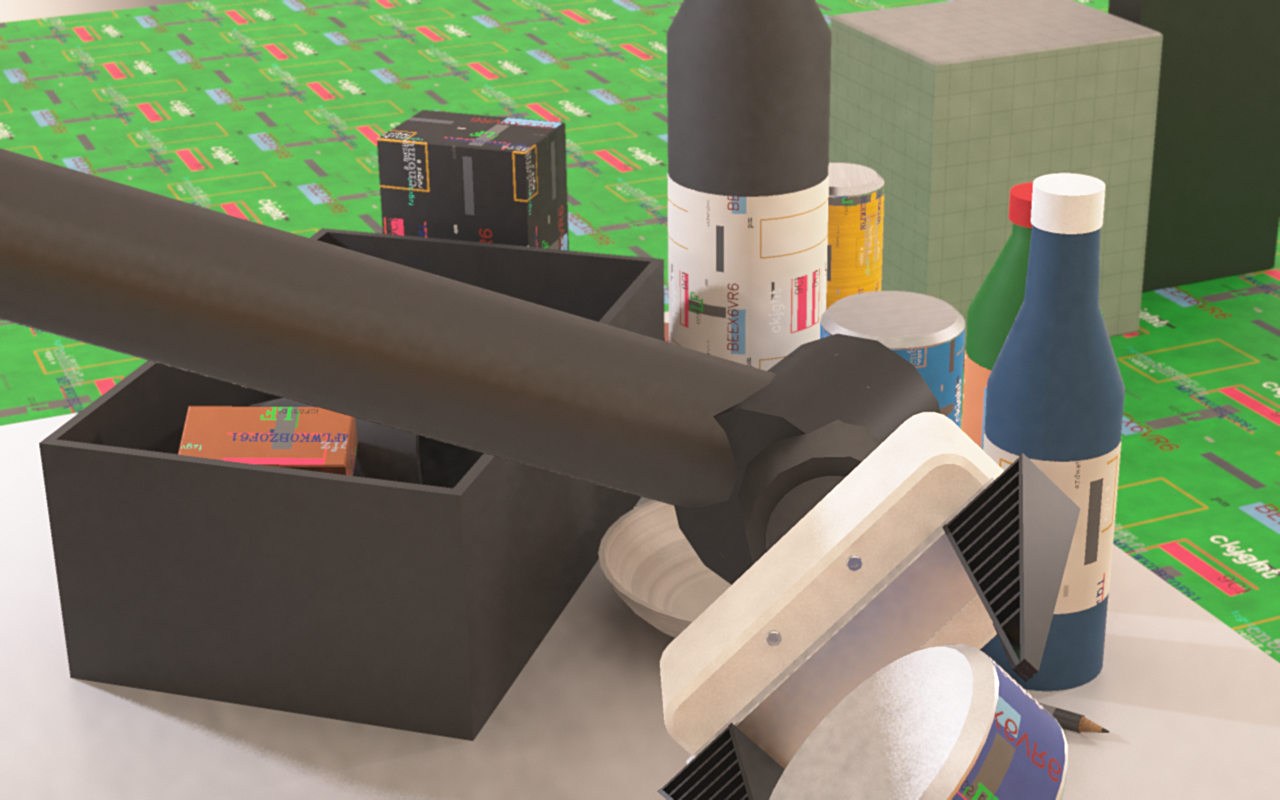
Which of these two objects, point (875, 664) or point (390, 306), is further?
point (390, 306)

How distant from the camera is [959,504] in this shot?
0.656 metres

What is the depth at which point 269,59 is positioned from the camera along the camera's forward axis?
495.7cm

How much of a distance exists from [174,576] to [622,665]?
8.23 inches

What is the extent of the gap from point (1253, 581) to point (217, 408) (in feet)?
6.189

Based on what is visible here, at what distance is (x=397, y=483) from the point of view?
0.934 meters

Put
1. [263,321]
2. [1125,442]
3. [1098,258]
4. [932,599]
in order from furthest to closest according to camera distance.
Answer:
[1125,442] → [1098,258] → [263,321] → [932,599]

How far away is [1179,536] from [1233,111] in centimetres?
98.6

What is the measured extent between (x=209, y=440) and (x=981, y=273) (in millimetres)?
2331

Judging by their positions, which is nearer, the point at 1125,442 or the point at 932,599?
the point at 932,599

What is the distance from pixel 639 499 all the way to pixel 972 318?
0.763ft

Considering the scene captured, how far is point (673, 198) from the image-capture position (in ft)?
3.933

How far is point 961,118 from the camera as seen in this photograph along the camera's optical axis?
10.192 ft

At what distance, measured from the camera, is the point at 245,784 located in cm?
94.2

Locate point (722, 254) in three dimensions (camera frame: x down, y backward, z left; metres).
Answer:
(-0.078, -1.184, -0.044)

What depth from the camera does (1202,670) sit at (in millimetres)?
1017

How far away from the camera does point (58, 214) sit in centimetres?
74.4

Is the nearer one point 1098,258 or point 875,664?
point 875,664

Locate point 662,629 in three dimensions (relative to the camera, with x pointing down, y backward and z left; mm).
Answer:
(106, -1017, -10)

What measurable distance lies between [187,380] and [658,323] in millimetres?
254

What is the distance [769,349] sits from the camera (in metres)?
1.205

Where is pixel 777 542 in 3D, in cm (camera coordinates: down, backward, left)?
(4.5, -70.2, -4.4)

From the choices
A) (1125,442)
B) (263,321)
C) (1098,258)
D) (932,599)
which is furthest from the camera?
(1125,442)
